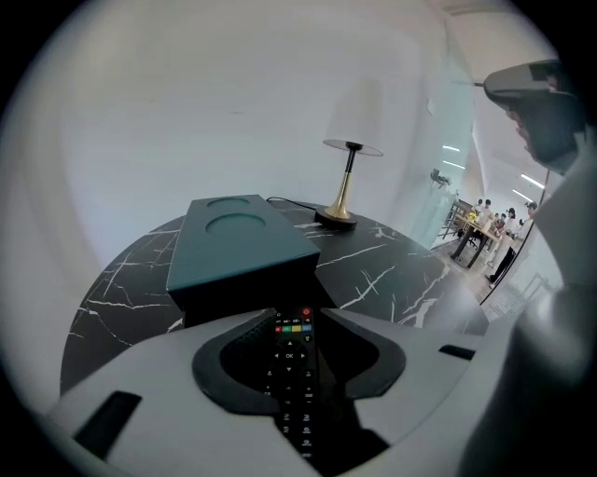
depth of the spot at (177, 312):
0.121 m
farther item, the counter at (402, 269) vs the spot at (384, 315):
The counter at (402, 269)
teal container position in the image:
(239, 247)
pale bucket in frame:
No
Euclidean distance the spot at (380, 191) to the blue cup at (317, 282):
Blue cup not found
